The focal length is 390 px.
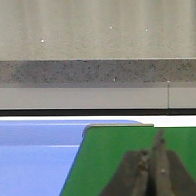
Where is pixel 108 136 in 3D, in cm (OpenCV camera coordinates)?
(1.2, 4.1, 42.6)

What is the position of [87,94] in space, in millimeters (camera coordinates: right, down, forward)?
(-17, -6, 639)

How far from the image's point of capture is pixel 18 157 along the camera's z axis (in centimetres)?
53.4

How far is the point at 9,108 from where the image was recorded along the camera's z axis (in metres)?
0.667

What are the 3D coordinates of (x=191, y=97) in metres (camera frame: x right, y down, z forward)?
(0.149, 0.000, 0.616)

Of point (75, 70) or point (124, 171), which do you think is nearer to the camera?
point (124, 171)

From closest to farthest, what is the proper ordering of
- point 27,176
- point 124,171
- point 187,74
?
1. point 124,171
2. point 27,176
3. point 187,74

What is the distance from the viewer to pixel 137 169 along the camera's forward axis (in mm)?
102

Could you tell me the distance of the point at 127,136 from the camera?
1.390 feet

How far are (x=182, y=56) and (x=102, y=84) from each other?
133 mm

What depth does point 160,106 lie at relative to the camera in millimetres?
631

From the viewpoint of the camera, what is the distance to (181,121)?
0.605 meters

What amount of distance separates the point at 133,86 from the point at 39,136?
0.164 meters

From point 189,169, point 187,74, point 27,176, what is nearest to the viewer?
point 189,169

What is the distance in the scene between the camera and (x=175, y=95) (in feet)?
2.030

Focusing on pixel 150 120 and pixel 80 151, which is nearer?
pixel 80 151

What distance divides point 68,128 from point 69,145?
0.077 ft

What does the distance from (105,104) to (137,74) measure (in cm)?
7.8

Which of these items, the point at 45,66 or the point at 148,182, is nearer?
the point at 148,182

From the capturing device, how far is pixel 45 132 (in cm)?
55.2

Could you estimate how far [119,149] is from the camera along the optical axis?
40.2 centimetres

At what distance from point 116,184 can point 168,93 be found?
53.4 cm

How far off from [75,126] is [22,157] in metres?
0.078
